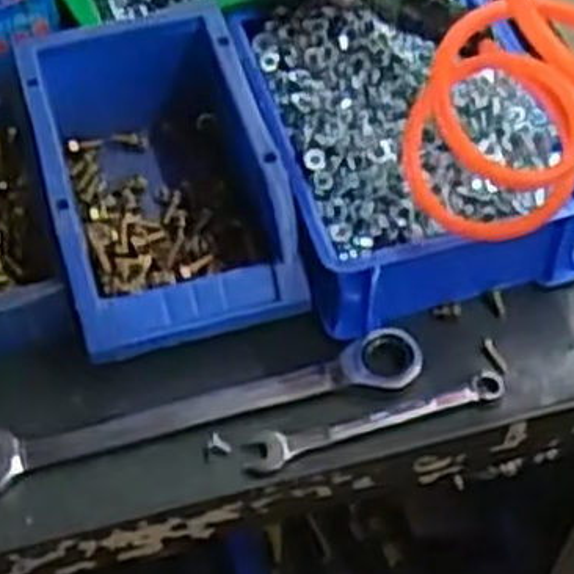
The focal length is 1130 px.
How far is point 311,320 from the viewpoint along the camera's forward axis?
58.2 cm

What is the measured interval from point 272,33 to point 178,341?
7.37 inches

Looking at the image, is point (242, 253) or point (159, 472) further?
point (242, 253)

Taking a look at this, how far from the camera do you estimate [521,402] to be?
555 mm

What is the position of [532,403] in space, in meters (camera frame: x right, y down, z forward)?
(0.121, 0.057, 0.556)

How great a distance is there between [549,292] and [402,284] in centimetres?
8.0

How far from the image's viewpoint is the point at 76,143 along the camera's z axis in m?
0.658

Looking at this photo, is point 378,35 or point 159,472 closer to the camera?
point 159,472

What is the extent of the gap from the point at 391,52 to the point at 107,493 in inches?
10.77

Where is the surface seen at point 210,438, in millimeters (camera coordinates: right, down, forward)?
(-37, 74, 549)

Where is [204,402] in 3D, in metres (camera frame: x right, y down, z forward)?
(-0.041, 0.057, 0.559)

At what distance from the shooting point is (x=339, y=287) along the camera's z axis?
562 millimetres

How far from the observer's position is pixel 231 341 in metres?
0.578

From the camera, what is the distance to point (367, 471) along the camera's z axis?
0.544 m

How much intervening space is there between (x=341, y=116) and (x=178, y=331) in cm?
13.6

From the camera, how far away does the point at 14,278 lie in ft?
1.893

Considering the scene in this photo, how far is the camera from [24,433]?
547 millimetres

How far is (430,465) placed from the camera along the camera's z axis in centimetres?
55.3

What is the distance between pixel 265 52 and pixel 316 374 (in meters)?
0.185
